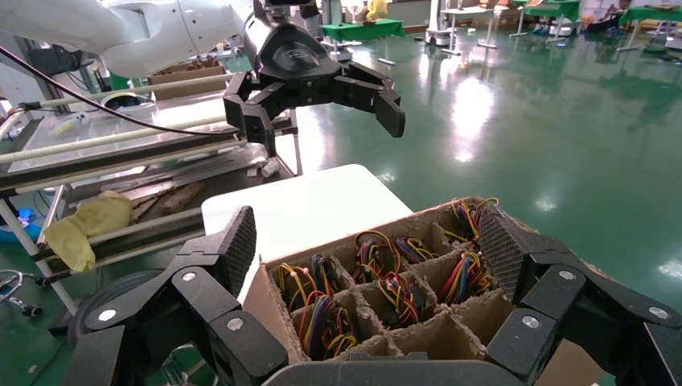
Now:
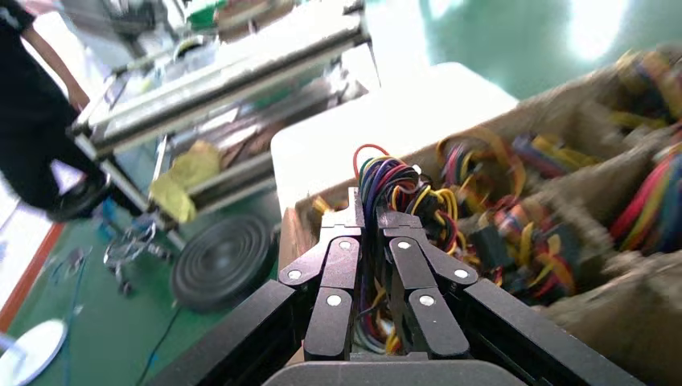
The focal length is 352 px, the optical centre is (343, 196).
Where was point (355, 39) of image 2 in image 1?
[284, 129]
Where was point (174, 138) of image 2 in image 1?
[74, 183]
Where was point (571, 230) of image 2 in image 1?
[420, 291]
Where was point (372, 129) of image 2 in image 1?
[294, 208]
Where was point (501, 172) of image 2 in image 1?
[390, 256]
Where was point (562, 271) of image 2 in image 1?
[414, 311]
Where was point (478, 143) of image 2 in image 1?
[377, 239]
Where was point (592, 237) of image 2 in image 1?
[430, 296]
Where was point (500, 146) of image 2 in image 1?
[390, 242]
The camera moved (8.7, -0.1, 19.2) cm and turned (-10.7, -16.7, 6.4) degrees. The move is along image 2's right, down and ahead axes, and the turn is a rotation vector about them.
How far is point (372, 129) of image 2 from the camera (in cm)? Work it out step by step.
Match in image 1: (294, 208)
Lens distortion: small
Corrected for the turn = (294, 208) rotated by (10.7, 16.7, -6.4) degrees = (395, 141)
Parallax in x = 395 − 372 = 23 px
Pixels from centre = 395 − 343 = 52 px
Depth = (focal length × move right − pixels from centre × move ahead) / parallax = (352 × 8.7 − 52 × 19.2) / 23 = (3062.4 − 998.4) / 23 = 2064 / 23 = 89.7 cm
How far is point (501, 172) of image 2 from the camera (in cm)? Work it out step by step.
Match in image 1: (390, 256)
Lens distortion: small
Corrected for the turn = (390, 256) rotated by (10.7, 16.7, -6.4) degrees = (504, 180)
Parallax in y = 180 − 172 = 8 px, too small to triangulate
Depth ≈ 30.2 cm
